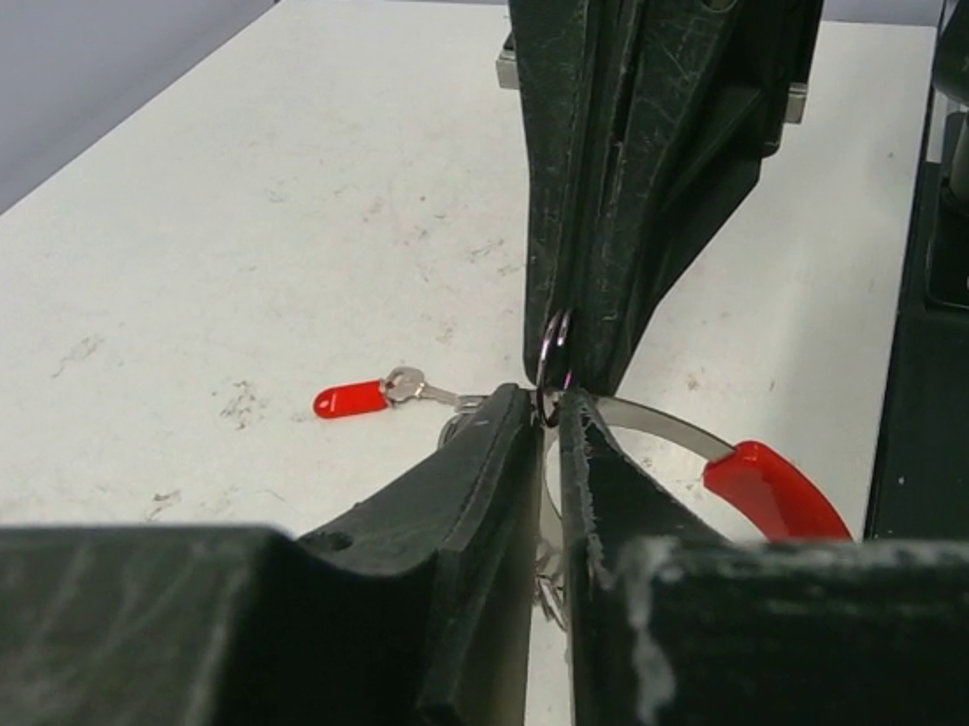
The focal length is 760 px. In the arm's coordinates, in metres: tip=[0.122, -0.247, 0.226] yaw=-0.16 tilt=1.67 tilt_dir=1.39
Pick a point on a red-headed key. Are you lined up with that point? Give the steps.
Red-headed key: pixel (354, 399)
Spot straight below the gripper: below the picture
Offset right in the picture ≈ -0.147 m
Offset up in the picture ≈ 0.181 m
Picture right, in the arm's axes = (cos(yaw), sin(yaw)) = (cos(-0.16), sin(-0.16)) = (0.987, -0.159)
Picture up, in the arm's axes = (-sin(yaw), cos(yaw)) = (0.159, 0.987)
Move = offset right · picture right + offset up · picture up = -0.147 · (0.987, -0.159) + 0.181 · (0.159, 0.987) = (-0.116, 0.202) m
New position = tip + move = (0.122, -0.247) + (-0.116, 0.202) = (0.006, -0.045) m
Distance to move = √((-0.116)² + 0.202²) = 0.233 m
Lined up (within 0.02 m)? 0.233 ≥ 0.02, so no
